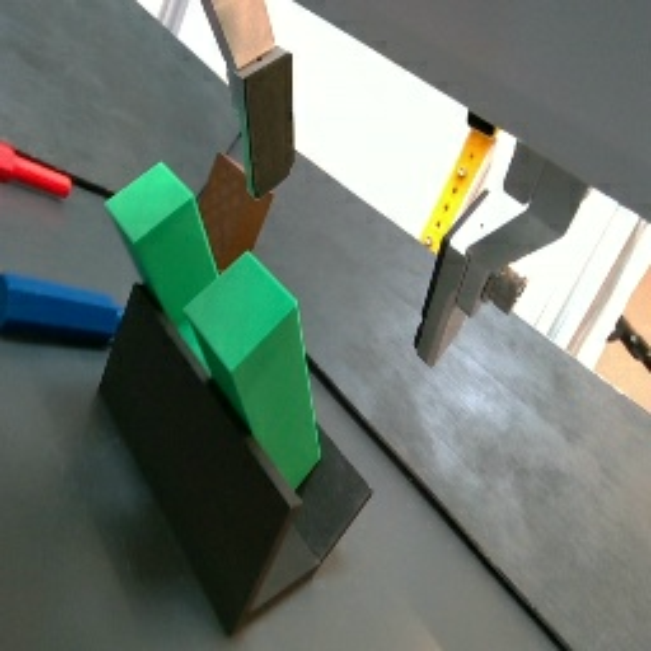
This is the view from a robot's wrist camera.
The distance from the camera to the spot at pixel [100, 130] comes out to 437 millimetres.
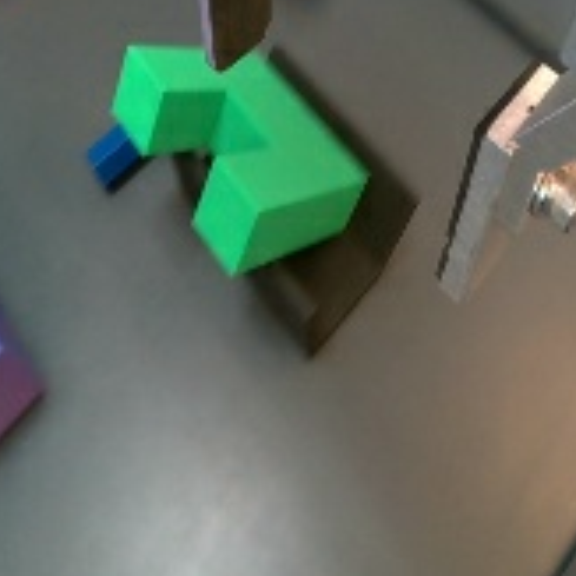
The distance from the camera to the spot at pixel [394, 22] comes out to 393 millimetres.
